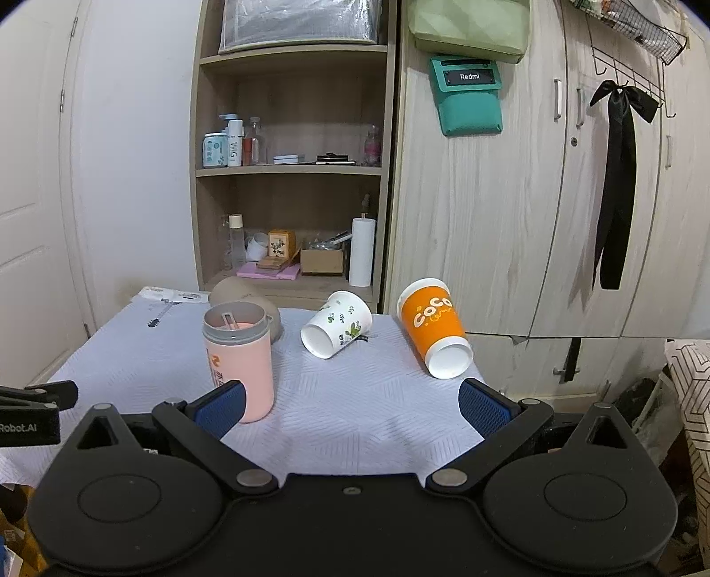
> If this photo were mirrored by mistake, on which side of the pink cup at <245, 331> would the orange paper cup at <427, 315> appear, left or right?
Left
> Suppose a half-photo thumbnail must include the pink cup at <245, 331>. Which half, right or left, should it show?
Left
